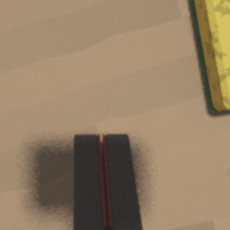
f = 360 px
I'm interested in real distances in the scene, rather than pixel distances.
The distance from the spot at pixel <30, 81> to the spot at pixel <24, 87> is 0.4 cm.
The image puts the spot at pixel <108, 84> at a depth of 16.7 cm.
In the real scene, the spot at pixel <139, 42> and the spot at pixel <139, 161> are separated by 5.4 cm, point to point.
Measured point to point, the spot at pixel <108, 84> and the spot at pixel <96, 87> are 0.6 cm apart.
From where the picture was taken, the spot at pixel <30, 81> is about 16.6 cm away.
